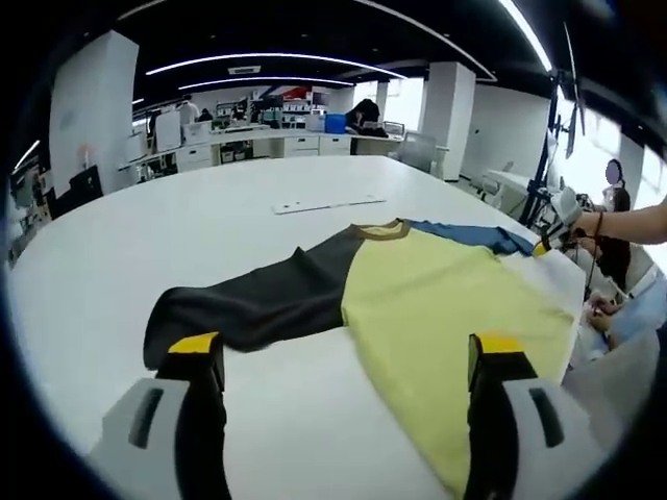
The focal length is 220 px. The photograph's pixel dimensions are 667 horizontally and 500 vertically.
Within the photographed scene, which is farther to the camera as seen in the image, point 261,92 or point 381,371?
point 261,92

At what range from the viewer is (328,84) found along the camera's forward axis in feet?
18.568

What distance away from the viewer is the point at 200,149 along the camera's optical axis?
158.8 cm

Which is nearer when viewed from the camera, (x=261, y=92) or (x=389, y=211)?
(x=389, y=211)

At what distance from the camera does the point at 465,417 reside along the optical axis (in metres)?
0.139

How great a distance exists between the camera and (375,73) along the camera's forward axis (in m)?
5.011

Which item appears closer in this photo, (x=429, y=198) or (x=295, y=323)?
(x=295, y=323)

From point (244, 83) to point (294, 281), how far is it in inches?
276.29

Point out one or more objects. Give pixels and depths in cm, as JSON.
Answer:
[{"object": "thin white strip", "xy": [328, 204], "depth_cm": 51.0}, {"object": "white table", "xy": [208, 224], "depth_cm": 39.8}, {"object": "dark grey sleeve", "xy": [250, 302], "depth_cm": 23.8}, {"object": "blue sleeve", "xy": [464, 234], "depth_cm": 44.7}]

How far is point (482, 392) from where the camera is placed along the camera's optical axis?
0.062 m

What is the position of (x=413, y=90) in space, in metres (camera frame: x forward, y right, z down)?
(4.479, 1.803, -4.067)

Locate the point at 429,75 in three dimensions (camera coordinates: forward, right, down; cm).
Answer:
(332.4, 180.1, -358.1)

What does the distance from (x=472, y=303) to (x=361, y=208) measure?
1.080ft

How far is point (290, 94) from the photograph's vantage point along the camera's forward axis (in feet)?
17.398

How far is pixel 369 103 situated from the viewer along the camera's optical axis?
141.87 inches

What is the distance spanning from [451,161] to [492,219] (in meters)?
4.085

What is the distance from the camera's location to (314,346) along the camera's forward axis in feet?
0.686

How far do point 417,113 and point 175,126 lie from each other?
515.8 cm
